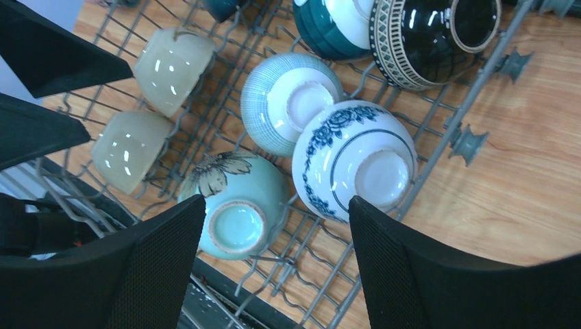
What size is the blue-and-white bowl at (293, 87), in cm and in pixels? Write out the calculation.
Physical size: about 10.0 cm
Edges: (250, 136), (318, 60)
Size in pixels = sqrt((318 - 250)^2 + (136 - 60)^2) = 102 px
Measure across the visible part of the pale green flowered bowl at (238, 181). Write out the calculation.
Physical size: about 10.6 cm
Edges: (215, 155), (260, 253)
Size in pixels = sqrt((260 - 215)^2 + (253 - 155)^2) = 108 px
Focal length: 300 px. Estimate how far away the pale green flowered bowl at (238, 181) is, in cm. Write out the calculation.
Distance from the camera = focal length * physical size / size in pixels = 300 * 10.6 / 108 = 29.4 cm
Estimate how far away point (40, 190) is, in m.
0.531
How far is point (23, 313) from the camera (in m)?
0.052
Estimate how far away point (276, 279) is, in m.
0.340
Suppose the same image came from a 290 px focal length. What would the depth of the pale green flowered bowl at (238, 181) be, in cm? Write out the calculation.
Distance from the camera = focal length * physical size / size in pixels = 290 * 10.6 / 108 = 28.5 cm
